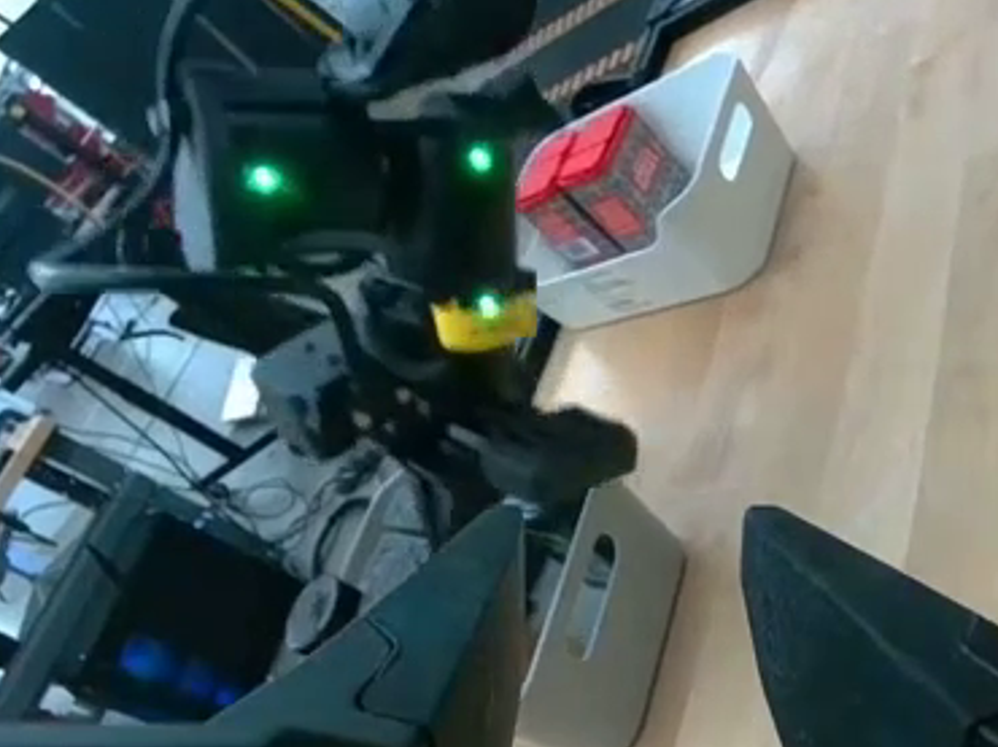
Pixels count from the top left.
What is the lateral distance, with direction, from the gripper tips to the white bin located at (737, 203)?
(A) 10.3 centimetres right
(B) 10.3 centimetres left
A
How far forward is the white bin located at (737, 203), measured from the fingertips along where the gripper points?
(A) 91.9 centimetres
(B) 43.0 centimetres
B
